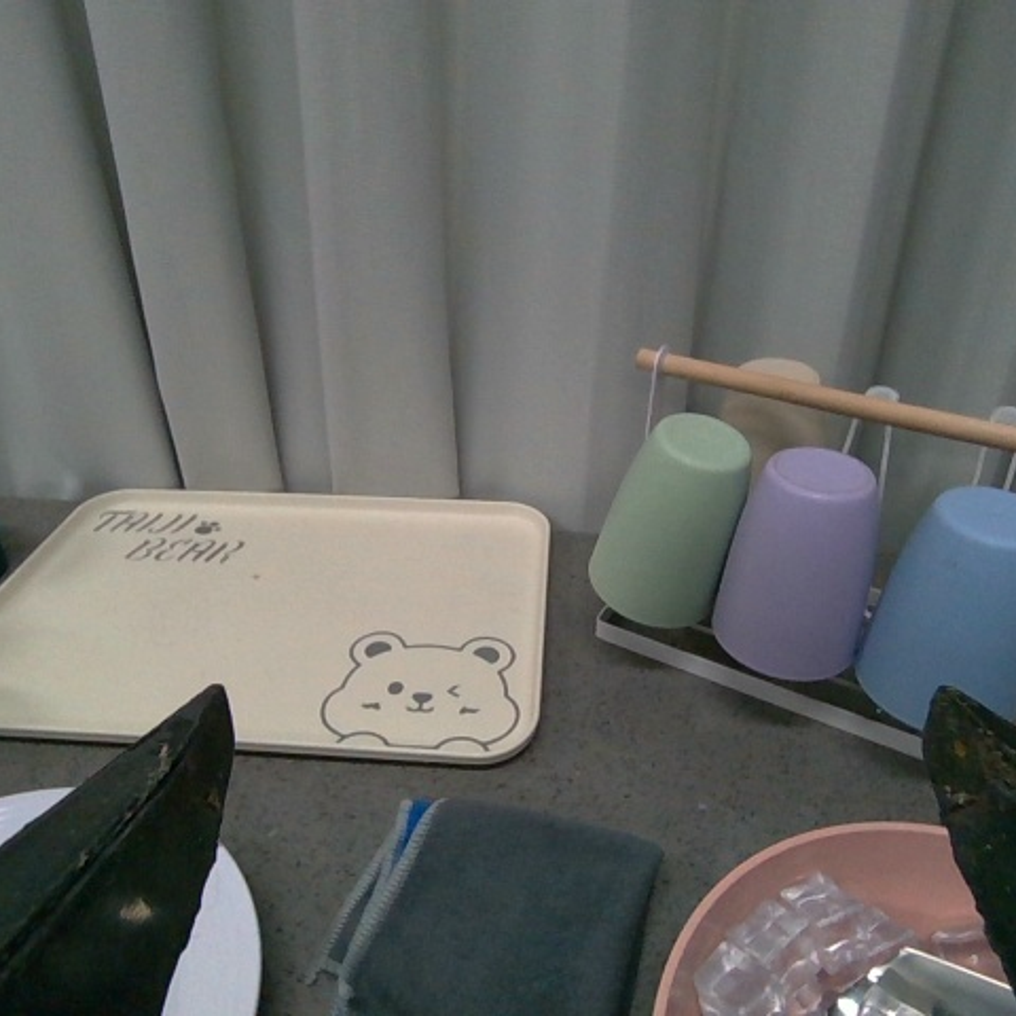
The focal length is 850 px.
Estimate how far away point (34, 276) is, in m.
0.608
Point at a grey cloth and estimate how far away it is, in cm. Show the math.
Location: (487, 909)
Edge pixels: (346, 908), (646, 908)
Size in pixels = 646 - 346 = 300 px
Physical size: about 13.5 cm
Distance = focal length * physical size / size in pixels = 850 * 13.5 / 300 = 38.2 cm
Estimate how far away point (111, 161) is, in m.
0.572
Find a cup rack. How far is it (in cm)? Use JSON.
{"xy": [837, 703], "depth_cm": 48.1}
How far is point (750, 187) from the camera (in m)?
0.565
